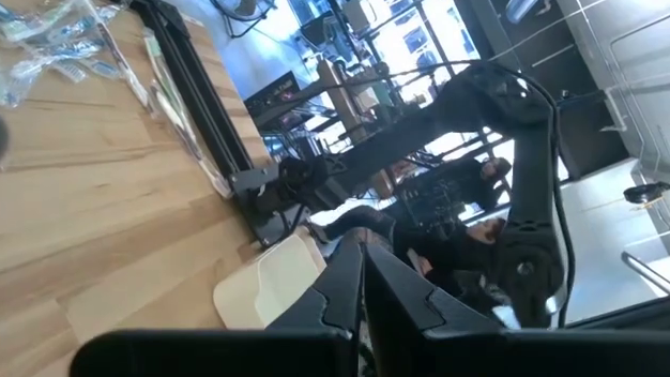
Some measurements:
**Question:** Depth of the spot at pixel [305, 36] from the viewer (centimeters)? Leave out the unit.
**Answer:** 415.9

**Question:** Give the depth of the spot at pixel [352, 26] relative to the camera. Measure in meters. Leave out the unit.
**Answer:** 4.049

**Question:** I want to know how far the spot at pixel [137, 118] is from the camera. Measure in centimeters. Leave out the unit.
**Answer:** 44.5

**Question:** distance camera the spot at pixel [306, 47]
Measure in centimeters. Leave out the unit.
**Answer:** 417.6

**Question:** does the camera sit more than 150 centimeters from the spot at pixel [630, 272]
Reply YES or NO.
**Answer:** YES

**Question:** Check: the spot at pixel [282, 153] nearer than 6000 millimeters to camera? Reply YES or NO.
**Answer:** YES

